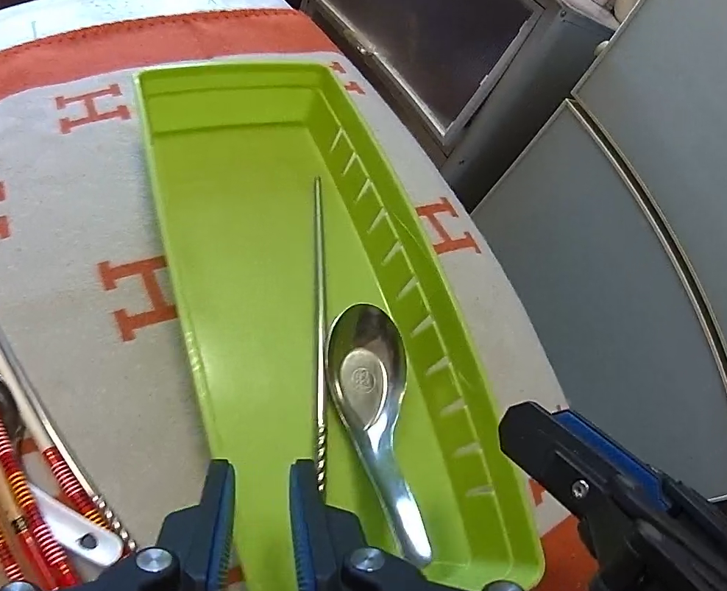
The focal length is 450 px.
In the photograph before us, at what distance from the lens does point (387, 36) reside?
0.73 metres

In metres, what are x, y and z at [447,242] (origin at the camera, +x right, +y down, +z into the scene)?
(0.052, -0.033, 0.278)

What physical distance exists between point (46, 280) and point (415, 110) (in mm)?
667

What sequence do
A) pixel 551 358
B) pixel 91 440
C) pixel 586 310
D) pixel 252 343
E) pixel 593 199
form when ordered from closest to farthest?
pixel 91 440 → pixel 252 343 → pixel 593 199 → pixel 586 310 → pixel 551 358

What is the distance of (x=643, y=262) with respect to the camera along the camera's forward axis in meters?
0.49

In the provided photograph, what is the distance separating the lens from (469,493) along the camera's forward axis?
19.3 centimetres

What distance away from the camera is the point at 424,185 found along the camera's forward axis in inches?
11.68

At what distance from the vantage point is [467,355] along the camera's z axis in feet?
0.63

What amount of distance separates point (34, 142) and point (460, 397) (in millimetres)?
276

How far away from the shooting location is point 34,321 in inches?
6.60

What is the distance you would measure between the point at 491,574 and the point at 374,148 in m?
0.21

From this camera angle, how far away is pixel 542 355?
0.27 m

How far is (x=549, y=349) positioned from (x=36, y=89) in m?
0.70

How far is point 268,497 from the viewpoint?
6.75 inches

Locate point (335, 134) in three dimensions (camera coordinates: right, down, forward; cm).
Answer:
(-1.3, -9.6, 25.8)

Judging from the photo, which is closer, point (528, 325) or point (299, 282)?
point (299, 282)

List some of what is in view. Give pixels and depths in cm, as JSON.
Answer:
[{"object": "metal soup spoon", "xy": [368, 373], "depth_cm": 20.6}, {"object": "lime green tray", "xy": [246, 241], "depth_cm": 22.6}, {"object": "thin metal chopstick", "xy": [320, 329], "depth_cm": 21.4}]

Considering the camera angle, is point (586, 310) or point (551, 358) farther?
point (551, 358)
